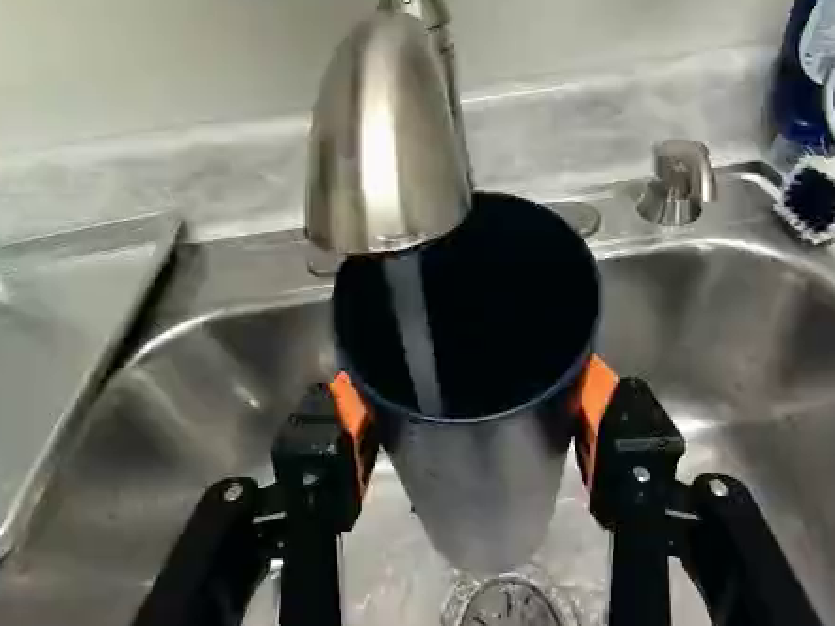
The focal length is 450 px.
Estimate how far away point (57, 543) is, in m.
0.266
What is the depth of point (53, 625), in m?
0.256
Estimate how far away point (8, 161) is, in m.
0.411
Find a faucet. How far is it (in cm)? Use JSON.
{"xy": [690, 159], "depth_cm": 34.0}
